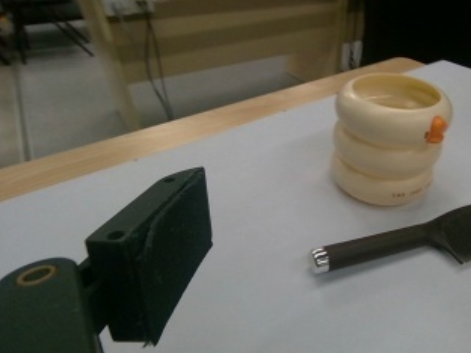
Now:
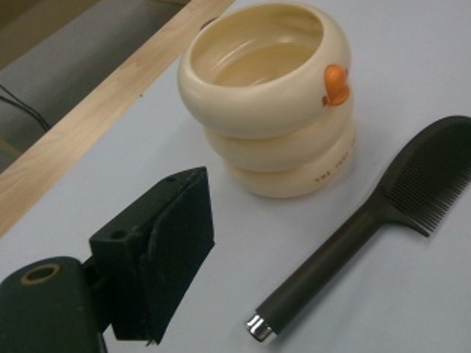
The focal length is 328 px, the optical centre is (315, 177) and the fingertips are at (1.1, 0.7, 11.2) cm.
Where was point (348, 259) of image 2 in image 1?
[395, 251]
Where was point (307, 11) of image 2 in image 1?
[433, 88]
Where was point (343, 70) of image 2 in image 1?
[445, 123]
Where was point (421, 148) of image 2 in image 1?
out of view
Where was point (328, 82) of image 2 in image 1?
[433, 125]
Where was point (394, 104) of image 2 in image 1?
[465, 182]
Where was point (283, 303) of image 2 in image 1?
[341, 251]
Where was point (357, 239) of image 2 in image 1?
[407, 240]
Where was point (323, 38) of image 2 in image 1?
[439, 102]
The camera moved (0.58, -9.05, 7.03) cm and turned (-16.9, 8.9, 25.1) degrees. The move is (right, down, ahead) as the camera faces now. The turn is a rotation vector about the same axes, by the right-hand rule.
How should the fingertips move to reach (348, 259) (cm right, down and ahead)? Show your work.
In image 1: (395, 251)
Lens distortion: small
Without the rotation = (395, 251) rotated by (16.9, -8.9, -25.1) degrees = (346, 127)
Parallax in y = 127 - 259 = -132 px
Pixels from centre = 127 - 177 = -50 px
Depth = (focal length * move down - pixels from centre * move ahead) / parallax = (328 * (-9.05) - (-50) * 7.03) / (-132) = (-2968.4 - (-351.5)) / (-132) = -2616.9 / (-132) = 19.8 cm
Right of the camera = (x - centre x) * depth / focal length = (348 - 315) * 19.8 / 328 = 2.0 cm
Down from the camera = (y - centre y) * depth / focal length = (259 - 177) * 19.8 / 328 = 5.0 cm
From the fingertips = (right, down, depth) - fingertips = (2.0, 5.0, 19.8) - (1.1, 0.7, 11.2) = (0.9, 4.3, 8.6) cm
Between the fingers? no
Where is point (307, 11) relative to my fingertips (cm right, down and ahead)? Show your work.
In image 1: (433, 88)
Lens distortion: small
Without the rotation = (433, 88) rotated by (16.9, -8.9, -25.1) degrees = (317, -58)
Parallax in y = -58 - 11 = -69 px
Pixels from centre = -58 - 177 = -235 px
Depth = (focal length * move down - pixels from centre * move ahead) / parallax = (328 * (-9.05) - (-235) * 7.03) / (-69) = (-2968.4 - (-1652.05)) / (-69) = -1316.35 / (-69) = 19.1 cm
Right of the camera = (x - centre x) * depth / focal length = (307 - 315) * 19.1 / 328 = -0.5 cm
Down from the camera = (y - centre y) * depth / focal length = (11 - 177) * 19.1 / 328 = -9.7 cm
From the fingertips = (right, down, depth) - fingertips = (-0.5, -9.7, 19.1) - (1.1, 0.7, 11.2) = (-1.6, -10.4, 7.9) cm
Between the fingers? no
